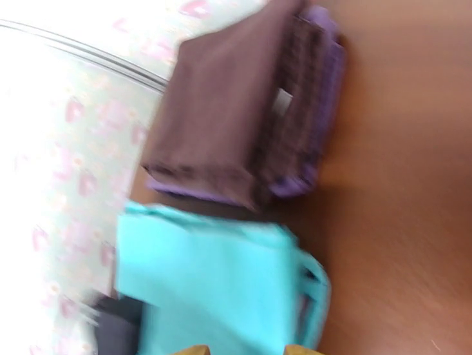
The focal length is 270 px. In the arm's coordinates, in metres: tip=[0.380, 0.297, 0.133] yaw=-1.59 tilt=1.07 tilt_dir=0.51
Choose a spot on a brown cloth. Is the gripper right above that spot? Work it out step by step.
Brown cloth: at (219, 121)
Where the gripper would land: (367, 326)
Error right in the picture ≈ -0.080 m
Error up in the picture ≈ 0.177 m
Picture right, in the arm's axes = (cos(yaw), sin(yaw)) = (cos(-1.59), sin(-1.59)) = (-0.019, -1.000)
Picture up, in the arm's axes = (-sin(yaw), cos(yaw)) = (1.000, -0.019)
Move = error right × picture right + error up × picture up = -0.080 × (-0.019, -1.000) + 0.177 × (1.000, -0.019) = (0.179, 0.077) m
Goal = tip + move = (0.380, 0.297) + (0.179, 0.077) = (0.559, 0.374) m
Distance to move = √(0.179² + 0.077²) = 0.195 m
Lined up (within 0.02 m)? 0.195 ≥ 0.02, so no
